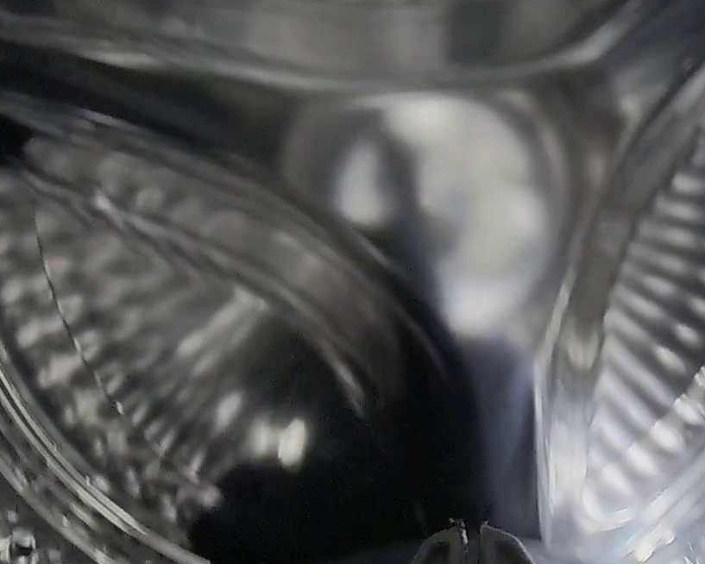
- Tell me how far into the scene pixel [127, 254] sits, measured from the camera. Report lengths in centimetres. Answer in JSON.
- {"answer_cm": 17.6}
- Give me the depth of pixel [118, 87]. Report lengths in centimetres. Answer in JSON.
- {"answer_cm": 15.3}
- Which is farther from the spot the photo was taken from, pixel [183, 508] or pixel [654, 1]? Answer in JSON.
- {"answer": "pixel [183, 508]"}
- Could you work out the distance between pixel [616, 5] and pixel [188, 561], in centimetres? Answer in JSON.
- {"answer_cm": 33.4}
- If you measured from the camera, how much farther would pixel [188, 561] be than pixel [322, 420], in centimetres? Answer in JSON.
- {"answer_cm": 3.2}
- Work out how far pixel [616, 5] is from the camera's viewpoint. Report lengths in centimetres. Answer in JSON.
- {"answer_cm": 14.0}
